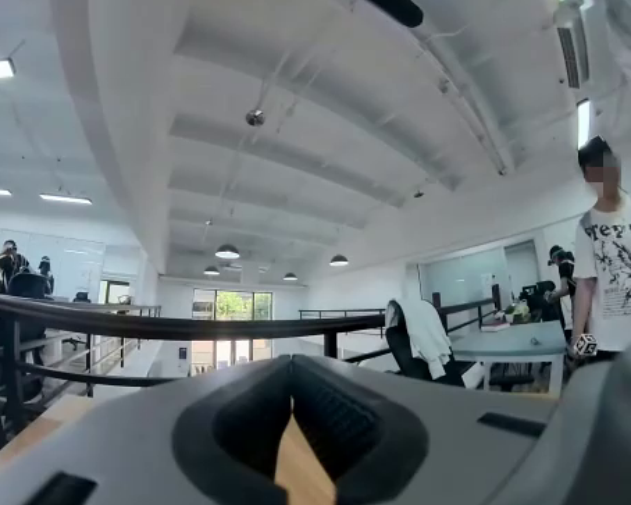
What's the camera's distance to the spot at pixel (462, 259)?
5.36 metres
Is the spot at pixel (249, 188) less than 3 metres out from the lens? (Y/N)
N
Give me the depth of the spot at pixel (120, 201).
1.83 metres
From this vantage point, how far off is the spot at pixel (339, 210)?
6.22 metres
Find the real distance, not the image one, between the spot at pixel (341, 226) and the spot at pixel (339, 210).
0.54 metres
